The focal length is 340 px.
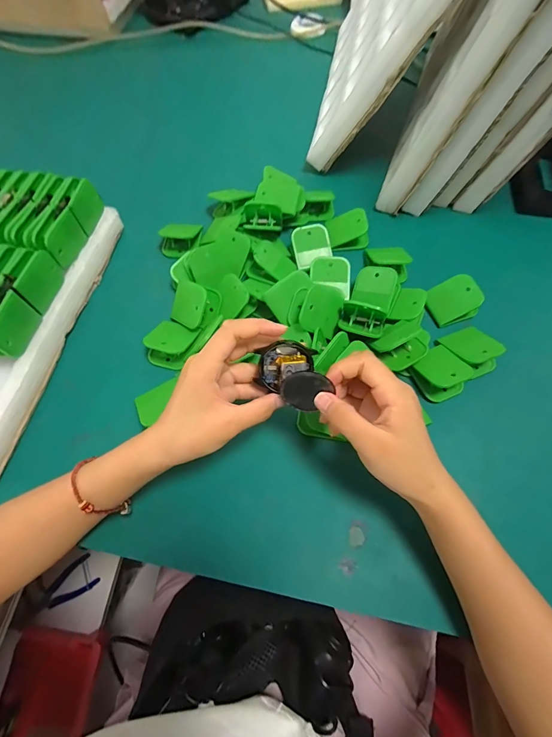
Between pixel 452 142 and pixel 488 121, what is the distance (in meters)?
0.035

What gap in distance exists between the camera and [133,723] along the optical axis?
0.251 meters

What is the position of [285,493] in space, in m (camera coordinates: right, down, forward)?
(0.009, 0.119, 0.327)

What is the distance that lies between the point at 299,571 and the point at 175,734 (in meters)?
0.150

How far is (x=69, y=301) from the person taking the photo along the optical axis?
1.272 ft

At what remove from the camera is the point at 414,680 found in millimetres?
406

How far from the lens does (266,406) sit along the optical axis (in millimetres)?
271

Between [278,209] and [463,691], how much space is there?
702mm

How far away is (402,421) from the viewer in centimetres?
24.1

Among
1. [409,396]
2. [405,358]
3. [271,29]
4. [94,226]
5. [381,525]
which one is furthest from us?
[271,29]

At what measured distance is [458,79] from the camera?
1.082 feet

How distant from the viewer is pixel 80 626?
1.918 feet

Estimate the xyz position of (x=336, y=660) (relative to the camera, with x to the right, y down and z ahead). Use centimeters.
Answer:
(6.6, 31.8, 37.4)

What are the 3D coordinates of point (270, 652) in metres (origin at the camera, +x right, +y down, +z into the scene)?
(-0.006, 0.295, 0.357)

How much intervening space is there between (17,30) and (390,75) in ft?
2.616

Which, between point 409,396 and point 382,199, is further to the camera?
point 382,199

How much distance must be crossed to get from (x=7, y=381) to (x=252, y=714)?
38.2 cm

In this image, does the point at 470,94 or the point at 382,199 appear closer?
the point at 470,94

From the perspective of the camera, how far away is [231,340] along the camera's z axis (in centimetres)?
25.5

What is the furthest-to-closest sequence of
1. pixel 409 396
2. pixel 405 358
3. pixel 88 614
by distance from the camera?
1. pixel 88 614
2. pixel 405 358
3. pixel 409 396

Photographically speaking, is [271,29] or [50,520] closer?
[50,520]

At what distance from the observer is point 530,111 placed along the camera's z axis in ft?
1.183

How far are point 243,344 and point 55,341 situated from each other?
23.7 centimetres
